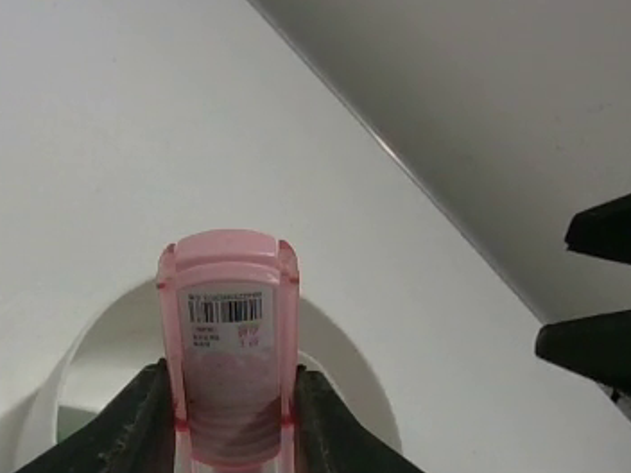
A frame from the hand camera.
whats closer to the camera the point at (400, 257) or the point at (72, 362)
point at (72, 362)
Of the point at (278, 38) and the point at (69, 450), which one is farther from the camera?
point at (278, 38)
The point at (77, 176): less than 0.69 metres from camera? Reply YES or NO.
YES.
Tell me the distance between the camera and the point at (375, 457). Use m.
0.094
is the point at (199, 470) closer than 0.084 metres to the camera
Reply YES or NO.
NO.
